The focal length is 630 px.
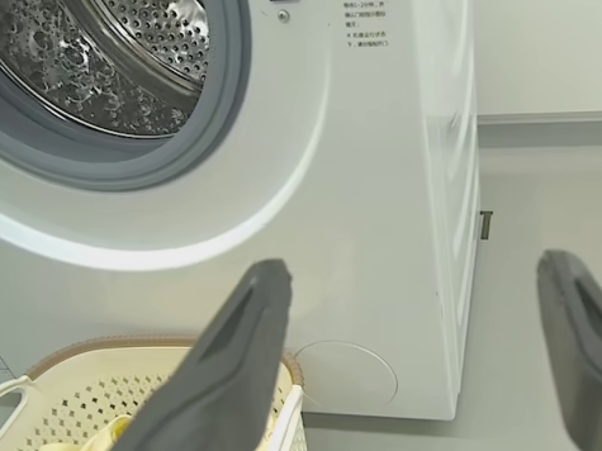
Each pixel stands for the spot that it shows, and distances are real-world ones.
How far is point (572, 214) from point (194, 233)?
59.6 centimetres

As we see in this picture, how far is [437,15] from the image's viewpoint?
459 mm

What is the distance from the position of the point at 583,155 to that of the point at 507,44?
0.24 m

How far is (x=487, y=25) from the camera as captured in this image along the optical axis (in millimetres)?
999

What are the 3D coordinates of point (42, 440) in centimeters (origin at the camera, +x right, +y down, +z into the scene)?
(-24.0, 20.2, 65.2)

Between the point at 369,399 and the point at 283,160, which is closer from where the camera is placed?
the point at 283,160

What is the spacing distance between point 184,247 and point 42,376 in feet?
0.63

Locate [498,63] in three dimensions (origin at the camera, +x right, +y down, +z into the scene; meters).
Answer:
(0.337, -0.278, 1.030)

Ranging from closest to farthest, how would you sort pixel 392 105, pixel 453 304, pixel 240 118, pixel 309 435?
pixel 392 105, pixel 240 118, pixel 453 304, pixel 309 435

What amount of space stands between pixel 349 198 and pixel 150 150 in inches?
7.44

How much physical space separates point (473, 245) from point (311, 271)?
34.3cm

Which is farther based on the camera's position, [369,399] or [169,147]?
[369,399]

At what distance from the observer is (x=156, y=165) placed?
56.3 centimetres

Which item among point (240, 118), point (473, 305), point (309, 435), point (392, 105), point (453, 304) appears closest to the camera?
point (392, 105)

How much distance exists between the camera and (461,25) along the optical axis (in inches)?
24.15

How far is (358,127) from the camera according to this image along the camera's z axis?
46.0cm

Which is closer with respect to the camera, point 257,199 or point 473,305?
point 257,199

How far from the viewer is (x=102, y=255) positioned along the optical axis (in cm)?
64.0

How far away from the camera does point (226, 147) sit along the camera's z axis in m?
0.53

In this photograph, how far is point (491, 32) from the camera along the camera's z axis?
1.00m

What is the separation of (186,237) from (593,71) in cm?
76.1

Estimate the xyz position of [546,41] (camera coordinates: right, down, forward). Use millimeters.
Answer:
(407, -309, 986)

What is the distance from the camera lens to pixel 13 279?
2.231 ft
